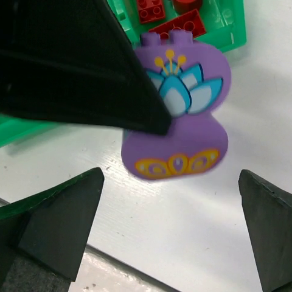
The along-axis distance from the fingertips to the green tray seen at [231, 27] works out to 17cm.
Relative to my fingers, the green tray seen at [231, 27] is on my right.
